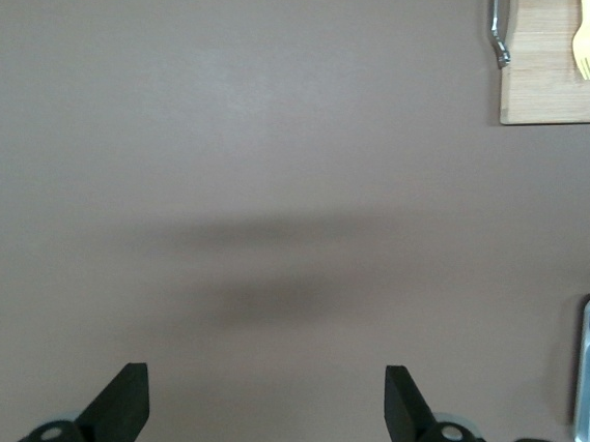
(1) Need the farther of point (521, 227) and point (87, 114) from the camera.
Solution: Point (521, 227).
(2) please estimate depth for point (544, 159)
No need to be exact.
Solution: About 451 millimetres.
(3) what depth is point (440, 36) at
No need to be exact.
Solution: About 418 millimetres.
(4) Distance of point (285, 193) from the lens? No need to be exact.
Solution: About 432 millimetres.
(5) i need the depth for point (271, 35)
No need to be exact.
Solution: About 403 millimetres.
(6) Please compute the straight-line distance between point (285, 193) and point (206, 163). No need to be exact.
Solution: About 88 millimetres.
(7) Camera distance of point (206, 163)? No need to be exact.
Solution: About 419 millimetres.
